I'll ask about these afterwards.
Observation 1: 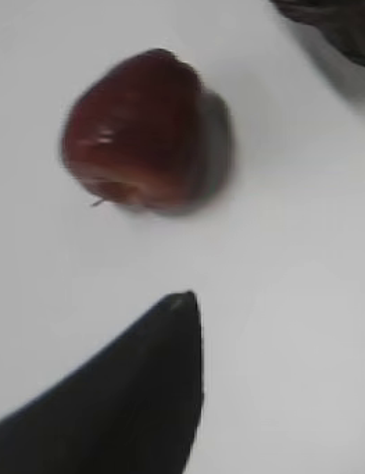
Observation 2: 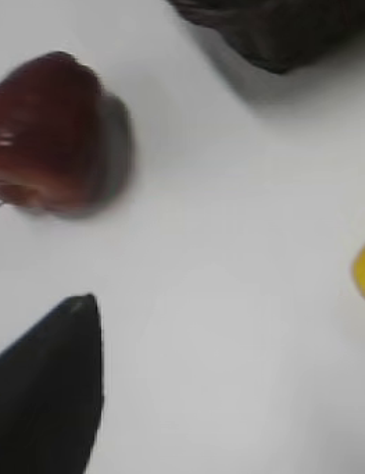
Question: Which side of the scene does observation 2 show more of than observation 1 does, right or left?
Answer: right

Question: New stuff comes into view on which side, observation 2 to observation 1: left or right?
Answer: left

